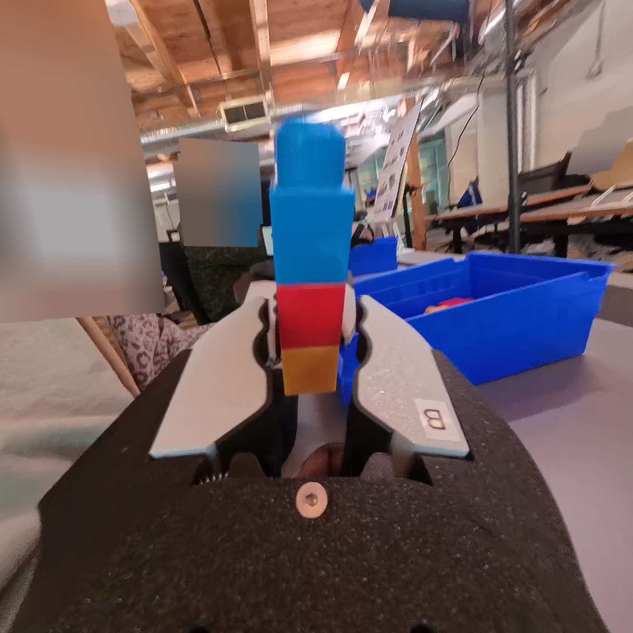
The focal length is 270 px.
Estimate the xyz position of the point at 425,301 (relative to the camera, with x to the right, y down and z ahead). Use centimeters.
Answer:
(19.0, -2.7, 46.1)

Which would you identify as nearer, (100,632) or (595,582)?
(100,632)

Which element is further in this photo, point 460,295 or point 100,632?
point 460,295

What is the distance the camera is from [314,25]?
3.551 m

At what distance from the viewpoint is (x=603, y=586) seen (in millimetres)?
135

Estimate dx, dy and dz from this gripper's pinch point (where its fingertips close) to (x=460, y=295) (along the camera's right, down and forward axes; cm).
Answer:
(25.6, -2.8, 32.3)

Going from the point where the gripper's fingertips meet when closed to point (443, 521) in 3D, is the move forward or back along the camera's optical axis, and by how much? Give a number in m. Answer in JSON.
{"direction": "back", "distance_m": 0.097}

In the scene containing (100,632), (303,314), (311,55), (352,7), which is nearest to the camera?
(100,632)

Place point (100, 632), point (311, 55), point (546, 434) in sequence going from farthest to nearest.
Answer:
point (311, 55) → point (546, 434) → point (100, 632)

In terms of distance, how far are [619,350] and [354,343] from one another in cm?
30.5

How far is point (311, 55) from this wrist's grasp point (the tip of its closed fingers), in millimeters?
5686

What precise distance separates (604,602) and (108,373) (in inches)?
14.79

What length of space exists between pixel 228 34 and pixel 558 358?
5.004 m

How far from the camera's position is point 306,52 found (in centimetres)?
404.1

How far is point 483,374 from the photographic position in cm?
29.0

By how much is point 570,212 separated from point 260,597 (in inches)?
85.87

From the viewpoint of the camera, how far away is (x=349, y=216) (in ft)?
0.315

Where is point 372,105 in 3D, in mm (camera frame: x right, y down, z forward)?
(914, -3458, 4343)

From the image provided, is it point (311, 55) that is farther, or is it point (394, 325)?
point (311, 55)

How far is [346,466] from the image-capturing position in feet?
0.263

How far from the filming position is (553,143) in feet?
14.126

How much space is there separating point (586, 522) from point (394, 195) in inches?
46.67

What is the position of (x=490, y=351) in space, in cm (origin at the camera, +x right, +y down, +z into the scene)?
(18.3, 3.7, 28.0)

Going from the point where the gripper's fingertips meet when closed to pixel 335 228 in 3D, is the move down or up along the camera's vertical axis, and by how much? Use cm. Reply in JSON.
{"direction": "up", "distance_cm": 2.4}

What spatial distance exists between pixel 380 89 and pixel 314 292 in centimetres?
553.4

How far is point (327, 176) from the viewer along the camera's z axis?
0.089 metres

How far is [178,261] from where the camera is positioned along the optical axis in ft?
3.488
